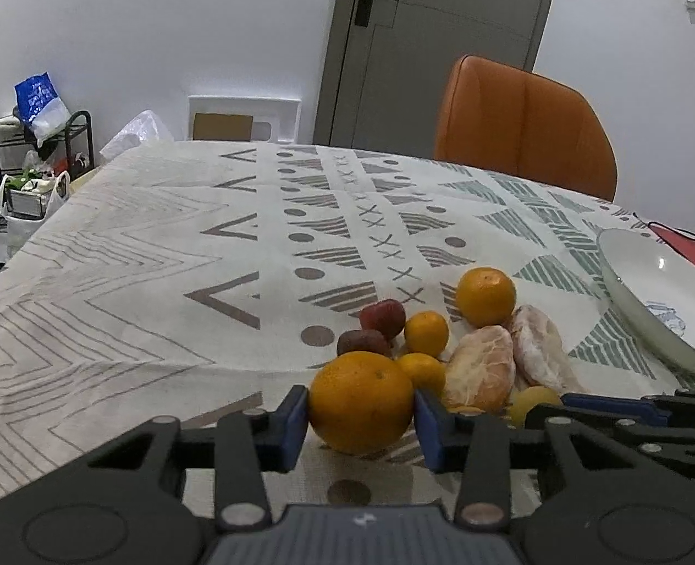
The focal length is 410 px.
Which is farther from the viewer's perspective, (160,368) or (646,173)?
(646,173)

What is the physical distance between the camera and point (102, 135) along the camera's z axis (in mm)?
1448

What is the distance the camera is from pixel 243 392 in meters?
0.178

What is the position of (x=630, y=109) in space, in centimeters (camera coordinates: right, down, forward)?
(87.9, -55.4, 97.1)

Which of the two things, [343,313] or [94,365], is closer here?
[94,365]

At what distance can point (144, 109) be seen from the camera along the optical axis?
143.1 centimetres

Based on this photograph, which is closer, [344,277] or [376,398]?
[376,398]

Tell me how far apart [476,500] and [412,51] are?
168.9cm

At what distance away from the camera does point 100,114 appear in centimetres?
139.7

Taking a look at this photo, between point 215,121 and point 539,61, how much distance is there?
1373mm

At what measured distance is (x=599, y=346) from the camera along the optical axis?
242 millimetres

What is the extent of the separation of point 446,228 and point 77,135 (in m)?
1.726

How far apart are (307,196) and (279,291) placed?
14.3cm

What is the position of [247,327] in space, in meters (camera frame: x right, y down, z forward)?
(-0.053, 0.023, 0.211)

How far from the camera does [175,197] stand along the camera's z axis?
32.2 cm

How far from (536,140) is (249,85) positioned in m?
1.151

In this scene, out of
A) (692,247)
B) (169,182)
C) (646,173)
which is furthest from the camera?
(646,173)

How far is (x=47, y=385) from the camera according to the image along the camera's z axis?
154 millimetres

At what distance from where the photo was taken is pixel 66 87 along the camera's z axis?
50.69 inches

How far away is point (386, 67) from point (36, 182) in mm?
1429

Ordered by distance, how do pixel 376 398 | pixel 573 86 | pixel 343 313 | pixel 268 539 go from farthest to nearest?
pixel 573 86 → pixel 343 313 → pixel 376 398 → pixel 268 539

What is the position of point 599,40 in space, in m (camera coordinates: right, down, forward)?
(0.876, -0.873, 1.056)

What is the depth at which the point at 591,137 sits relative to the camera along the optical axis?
736 mm
